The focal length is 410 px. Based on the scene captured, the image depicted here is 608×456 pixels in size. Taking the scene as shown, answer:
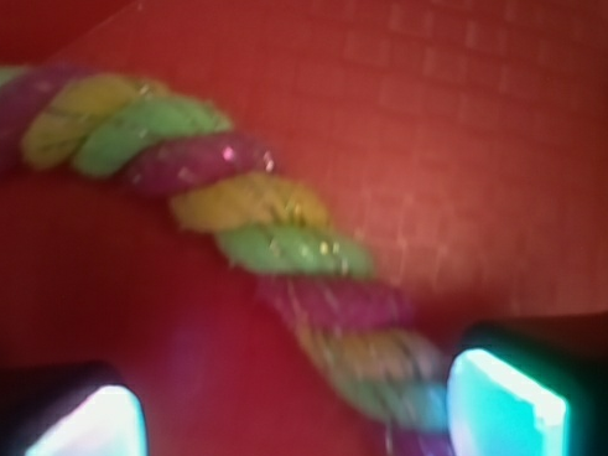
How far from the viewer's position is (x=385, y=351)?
7.5 centimetres

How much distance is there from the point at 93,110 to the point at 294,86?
0.134 ft

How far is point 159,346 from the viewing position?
0.080 m

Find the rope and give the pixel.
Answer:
[225,191]

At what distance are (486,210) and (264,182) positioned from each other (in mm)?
49

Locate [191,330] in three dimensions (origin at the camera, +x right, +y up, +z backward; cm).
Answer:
(-2.3, -2.0, -8.1)

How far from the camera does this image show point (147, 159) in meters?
0.074

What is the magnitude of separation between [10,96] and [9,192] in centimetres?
2.0

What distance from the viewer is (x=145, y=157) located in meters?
0.074

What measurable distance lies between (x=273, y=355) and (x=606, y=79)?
102 millimetres

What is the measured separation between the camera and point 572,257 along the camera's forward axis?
3.57 inches

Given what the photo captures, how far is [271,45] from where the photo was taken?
3.52 inches

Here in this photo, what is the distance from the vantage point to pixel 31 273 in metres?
0.079

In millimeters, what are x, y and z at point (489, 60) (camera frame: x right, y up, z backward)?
(43, 39, -94)

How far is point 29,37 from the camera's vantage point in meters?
0.079
